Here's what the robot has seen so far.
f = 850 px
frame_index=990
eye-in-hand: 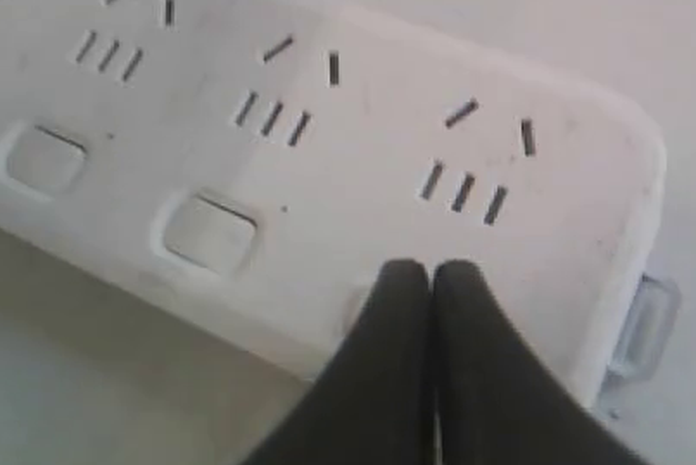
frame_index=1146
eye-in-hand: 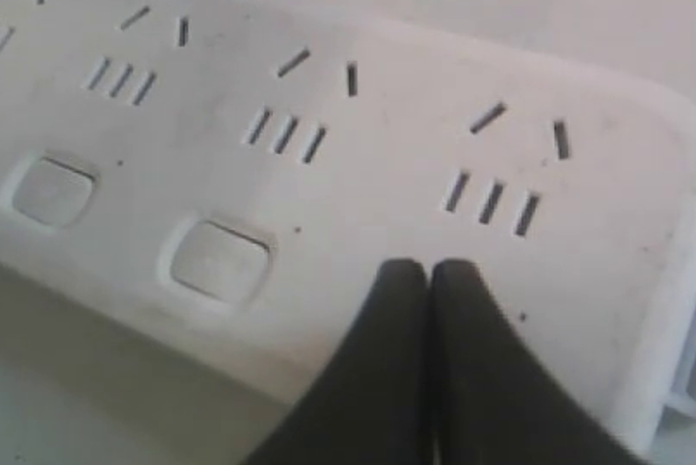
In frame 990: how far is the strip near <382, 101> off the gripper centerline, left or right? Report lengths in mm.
left by 4 mm
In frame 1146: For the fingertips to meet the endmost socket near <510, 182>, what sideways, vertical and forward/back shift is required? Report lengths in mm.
right by 15 mm, up by 17 mm and forward by 13 mm
